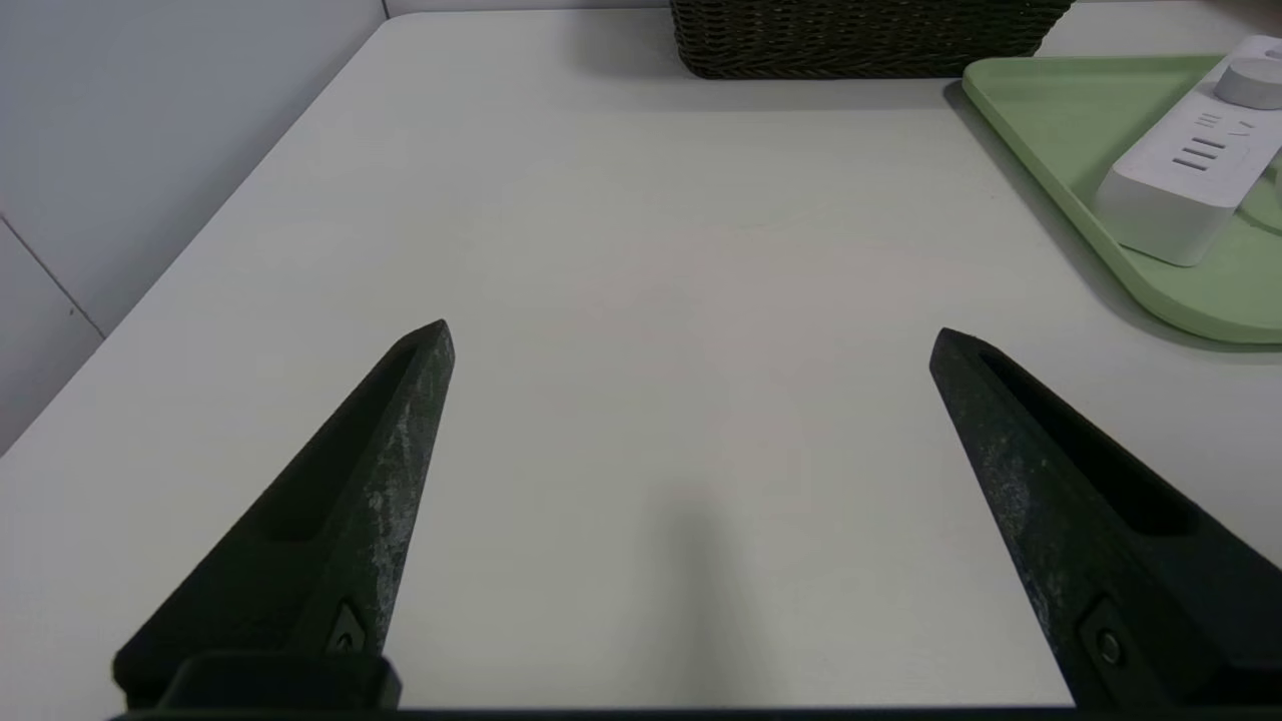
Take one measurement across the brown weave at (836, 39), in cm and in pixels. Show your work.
Actual size ≈ 23.4 cm
Edge pixels: (676, 39), (1042, 39)
Apparent size = 1042 - 676 = 366 px
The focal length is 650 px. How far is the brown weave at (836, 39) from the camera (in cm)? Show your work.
Depth = focal length · actual size / apparent size = 650 · 23.4 / 366 = 41.6 cm
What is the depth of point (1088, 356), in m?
0.242
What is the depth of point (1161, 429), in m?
0.217
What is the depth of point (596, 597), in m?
0.180
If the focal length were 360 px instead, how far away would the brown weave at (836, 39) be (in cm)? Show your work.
Depth = focal length · actual size / apparent size = 360 · 23.4 / 366 = 23.0 cm
